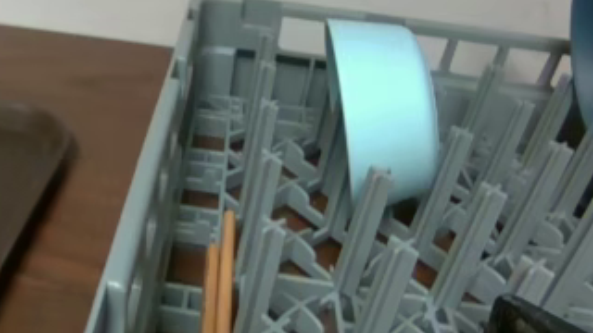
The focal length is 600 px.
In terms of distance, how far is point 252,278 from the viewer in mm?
257

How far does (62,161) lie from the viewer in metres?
0.41

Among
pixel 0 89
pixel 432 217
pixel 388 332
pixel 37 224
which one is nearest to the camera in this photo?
pixel 388 332

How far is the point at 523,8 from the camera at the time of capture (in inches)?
23.54

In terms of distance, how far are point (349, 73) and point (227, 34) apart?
0.552ft

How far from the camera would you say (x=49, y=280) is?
1.037 feet

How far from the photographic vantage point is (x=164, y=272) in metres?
0.31

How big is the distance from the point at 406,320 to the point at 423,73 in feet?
0.43

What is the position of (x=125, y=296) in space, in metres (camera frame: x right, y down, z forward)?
(-0.057, 0.044, 0.195)

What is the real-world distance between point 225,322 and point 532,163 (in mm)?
296

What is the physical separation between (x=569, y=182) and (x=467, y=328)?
0.15 m

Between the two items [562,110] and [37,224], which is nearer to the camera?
[37,224]

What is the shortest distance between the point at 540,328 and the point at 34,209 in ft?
1.07

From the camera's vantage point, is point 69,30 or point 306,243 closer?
point 306,243

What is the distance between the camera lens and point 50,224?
13.81 inches

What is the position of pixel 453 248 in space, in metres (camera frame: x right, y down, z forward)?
(0.078, 0.042, 0.333)

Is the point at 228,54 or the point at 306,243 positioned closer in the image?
the point at 306,243

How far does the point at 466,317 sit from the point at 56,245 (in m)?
0.23

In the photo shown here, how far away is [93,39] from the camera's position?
581 mm

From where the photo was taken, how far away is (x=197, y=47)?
44.1cm

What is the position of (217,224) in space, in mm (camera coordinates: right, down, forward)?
(-48, 35, 359)

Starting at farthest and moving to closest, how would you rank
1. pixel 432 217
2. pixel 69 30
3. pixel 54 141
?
pixel 69 30 → pixel 54 141 → pixel 432 217

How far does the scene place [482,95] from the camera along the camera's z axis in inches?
18.76
